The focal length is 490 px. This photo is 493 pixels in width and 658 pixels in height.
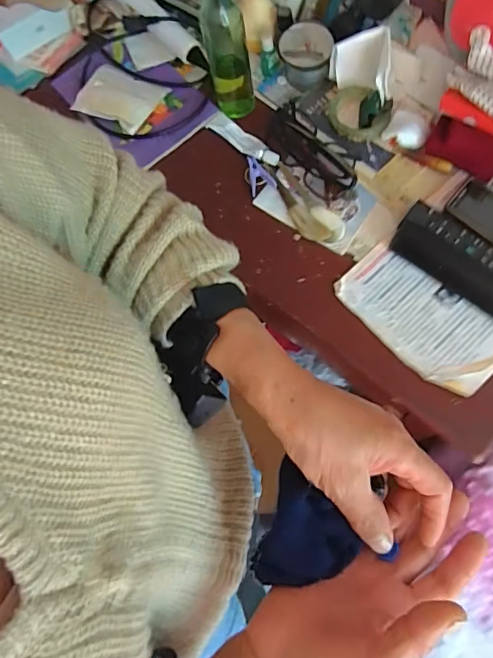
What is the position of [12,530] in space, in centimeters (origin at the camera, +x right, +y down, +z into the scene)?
(-8.4, 7.2, 19.5)

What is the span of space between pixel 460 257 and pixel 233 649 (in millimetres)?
405

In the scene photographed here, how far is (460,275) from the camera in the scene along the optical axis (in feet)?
1.65

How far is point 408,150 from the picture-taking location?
545 mm

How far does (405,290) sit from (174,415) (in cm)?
32.5

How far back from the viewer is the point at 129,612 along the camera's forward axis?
0.758 feet

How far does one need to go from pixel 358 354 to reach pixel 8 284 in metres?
0.38

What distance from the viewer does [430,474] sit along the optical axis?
300 millimetres

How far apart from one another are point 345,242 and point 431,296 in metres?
0.11

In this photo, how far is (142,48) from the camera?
63.3 centimetres

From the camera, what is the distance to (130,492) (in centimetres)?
24.6

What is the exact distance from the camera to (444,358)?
49.6 centimetres

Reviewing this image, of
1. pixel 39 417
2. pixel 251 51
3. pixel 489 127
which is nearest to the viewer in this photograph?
pixel 39 417

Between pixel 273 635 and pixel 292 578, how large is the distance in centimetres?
3.1

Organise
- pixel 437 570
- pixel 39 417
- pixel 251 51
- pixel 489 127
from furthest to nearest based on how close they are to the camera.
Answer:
pixel 251 51, pixel 489 127, pixel 437 570, pixel 39 417

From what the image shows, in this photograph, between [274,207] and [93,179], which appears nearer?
[93,179]

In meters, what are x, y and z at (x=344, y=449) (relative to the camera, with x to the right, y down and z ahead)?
(0.060, 0.069, 0.294)

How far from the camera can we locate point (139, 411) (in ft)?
0.81

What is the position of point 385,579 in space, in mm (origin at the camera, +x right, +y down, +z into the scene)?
(90, 155, 316)

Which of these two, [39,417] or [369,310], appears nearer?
[39,417]

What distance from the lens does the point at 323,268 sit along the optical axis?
53.9 centimetres

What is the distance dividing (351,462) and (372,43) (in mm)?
473

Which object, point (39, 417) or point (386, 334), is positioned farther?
point (386, 334)
